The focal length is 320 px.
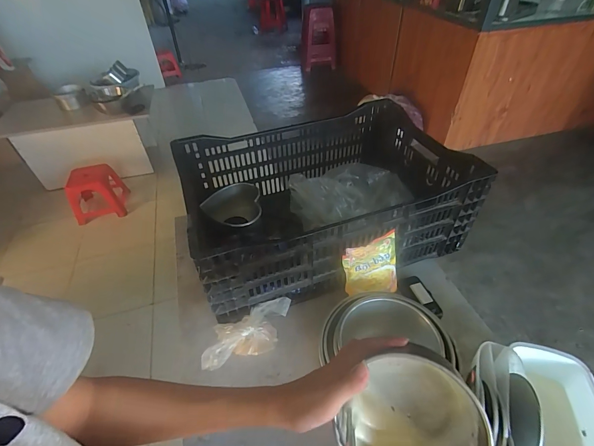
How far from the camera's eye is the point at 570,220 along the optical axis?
72.77 inches

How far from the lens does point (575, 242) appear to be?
172.2 cm

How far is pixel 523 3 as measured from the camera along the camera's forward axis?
77.94 inches

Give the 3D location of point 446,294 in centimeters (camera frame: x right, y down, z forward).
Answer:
(33.8, 16.2, 72.0)

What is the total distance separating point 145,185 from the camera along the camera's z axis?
2120 millimetres

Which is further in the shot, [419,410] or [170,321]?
[170,321]

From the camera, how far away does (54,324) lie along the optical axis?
259 mm

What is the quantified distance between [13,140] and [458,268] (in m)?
2.598

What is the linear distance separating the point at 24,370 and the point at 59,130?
213.3cm

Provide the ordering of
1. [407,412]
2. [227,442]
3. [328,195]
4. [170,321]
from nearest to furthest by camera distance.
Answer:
[407,412] → [227,442] → [328,195] → [170,321]

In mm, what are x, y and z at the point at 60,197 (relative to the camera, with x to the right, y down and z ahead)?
(-1472, -159, 1980)

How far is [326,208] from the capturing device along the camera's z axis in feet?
2.719

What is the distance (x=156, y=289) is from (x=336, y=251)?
117.5 centimetres

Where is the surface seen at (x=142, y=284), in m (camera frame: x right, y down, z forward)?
(-0.746, 0.299, 1.535)

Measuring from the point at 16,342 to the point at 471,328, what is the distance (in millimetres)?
709

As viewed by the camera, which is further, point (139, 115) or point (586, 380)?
point (139, 115)

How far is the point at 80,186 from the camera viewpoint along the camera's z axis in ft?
5.932

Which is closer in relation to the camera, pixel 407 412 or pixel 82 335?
pixel 82 335

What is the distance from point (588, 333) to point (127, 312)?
1.981m

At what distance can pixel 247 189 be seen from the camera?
0.863 meters

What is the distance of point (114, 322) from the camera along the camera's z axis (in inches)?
54.33

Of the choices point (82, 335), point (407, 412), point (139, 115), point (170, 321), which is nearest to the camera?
point (82, 335)

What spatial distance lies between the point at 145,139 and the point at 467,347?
2.548 metres
